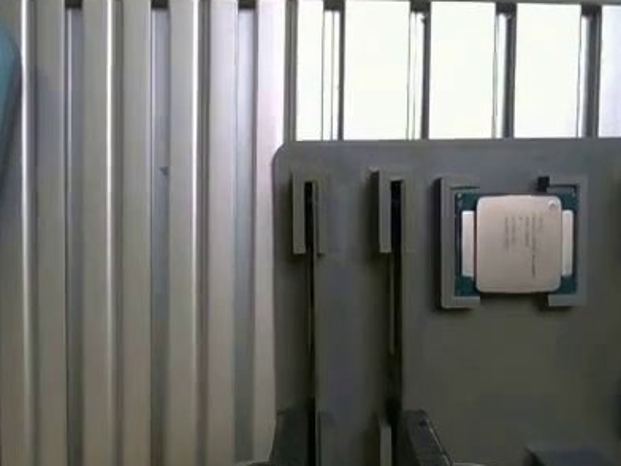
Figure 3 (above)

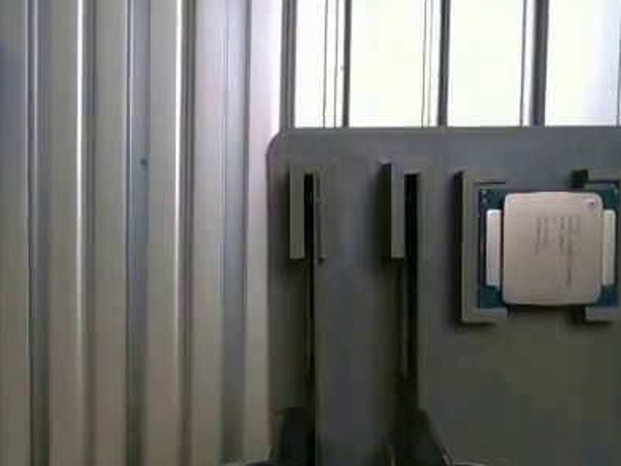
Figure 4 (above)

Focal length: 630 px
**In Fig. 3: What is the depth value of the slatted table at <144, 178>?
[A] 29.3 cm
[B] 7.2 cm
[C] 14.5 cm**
A

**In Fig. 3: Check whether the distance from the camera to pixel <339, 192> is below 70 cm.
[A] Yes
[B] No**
A

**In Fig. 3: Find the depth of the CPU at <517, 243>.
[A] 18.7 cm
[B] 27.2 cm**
B

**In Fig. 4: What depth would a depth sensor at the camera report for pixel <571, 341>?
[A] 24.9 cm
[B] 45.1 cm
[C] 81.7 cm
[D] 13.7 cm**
A

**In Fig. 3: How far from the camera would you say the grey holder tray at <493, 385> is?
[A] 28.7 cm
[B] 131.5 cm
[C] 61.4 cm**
A

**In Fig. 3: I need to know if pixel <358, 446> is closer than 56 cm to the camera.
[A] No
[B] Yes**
B

